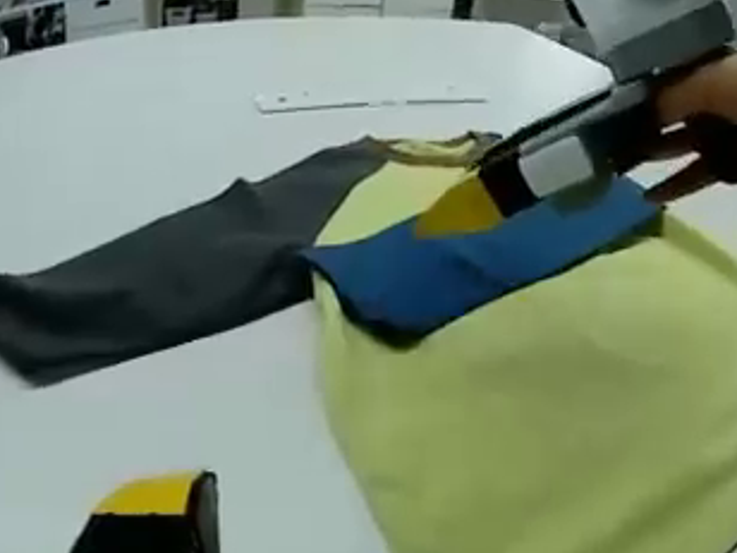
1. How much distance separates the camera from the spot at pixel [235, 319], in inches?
around 11.3 inches
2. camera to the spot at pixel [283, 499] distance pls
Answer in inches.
around 7.9 inches
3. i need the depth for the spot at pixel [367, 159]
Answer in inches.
around 17.3 inches
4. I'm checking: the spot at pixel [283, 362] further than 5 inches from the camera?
yep
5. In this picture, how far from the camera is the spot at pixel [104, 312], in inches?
around 10.8 inches
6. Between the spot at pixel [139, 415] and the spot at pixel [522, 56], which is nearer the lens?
the spot at pixel [139, 415]
